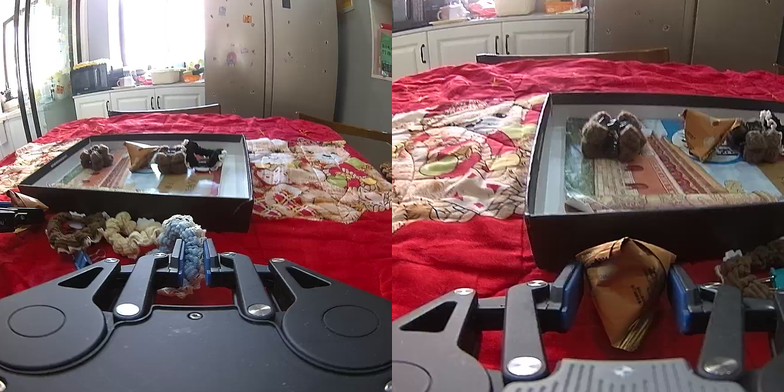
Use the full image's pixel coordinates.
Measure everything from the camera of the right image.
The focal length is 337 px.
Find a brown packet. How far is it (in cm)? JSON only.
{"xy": [628, 290], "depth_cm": 13.4}
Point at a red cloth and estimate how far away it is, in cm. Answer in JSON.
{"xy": [403, 263], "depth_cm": 17.9}
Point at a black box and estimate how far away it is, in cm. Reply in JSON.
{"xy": [718, 227], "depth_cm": 19.0}
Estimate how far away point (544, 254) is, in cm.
18.3
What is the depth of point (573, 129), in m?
0.34
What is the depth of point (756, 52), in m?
1.46
